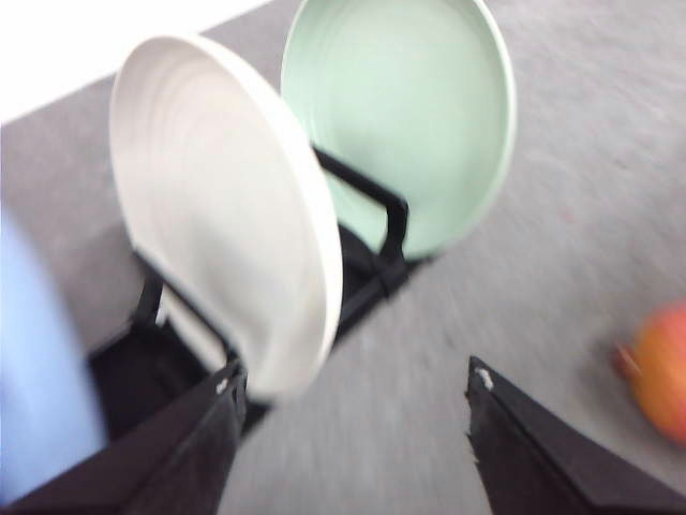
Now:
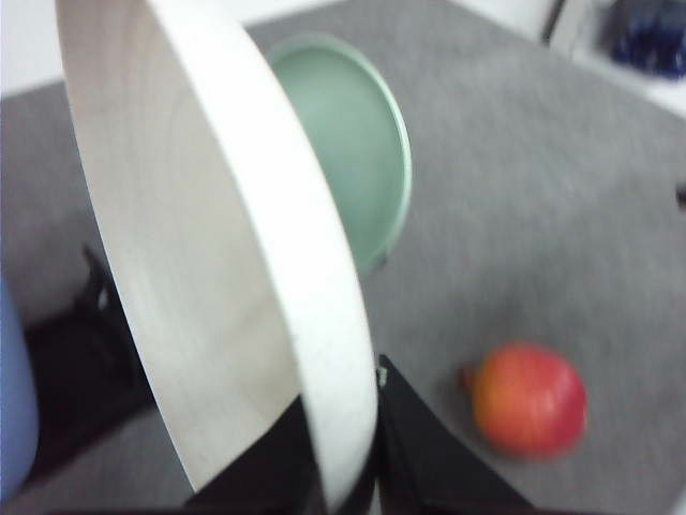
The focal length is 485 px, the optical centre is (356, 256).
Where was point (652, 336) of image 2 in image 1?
out of view
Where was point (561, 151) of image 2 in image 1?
[641, 81]
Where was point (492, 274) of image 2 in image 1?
[603, 226]
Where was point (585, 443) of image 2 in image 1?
out of view
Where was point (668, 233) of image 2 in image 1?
out of view
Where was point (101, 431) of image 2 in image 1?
hidden
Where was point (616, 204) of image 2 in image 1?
out of view
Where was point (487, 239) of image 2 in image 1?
[585, 189]
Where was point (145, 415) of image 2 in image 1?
hidden
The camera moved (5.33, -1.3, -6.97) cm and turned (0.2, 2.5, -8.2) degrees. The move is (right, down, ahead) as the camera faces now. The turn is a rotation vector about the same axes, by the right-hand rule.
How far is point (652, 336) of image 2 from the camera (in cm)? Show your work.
Same point in image 1: out of view, so can't triangulate
Depth by eye ≈ 45.8 cm
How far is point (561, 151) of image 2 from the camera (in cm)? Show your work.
Same point in image 1: (641, 81)
Lens distortion: small
Corrected for the turn = (641, 81) rotated by (-0.2, -2.5, 8.2) degrees = (634, 127)
Disparity in x = 634 - 561 = 73 px
Pixels from centre = 634 - 356 = 278 px
Depth = (focal length · move right - pixels from centre · move ahead) / disparity = (485 · 5.33 - 278 · (-6.97)) / 73 = (2585.05 - (-1937.66)) / 73 = 4522.71 / 73 = 62.0 cm
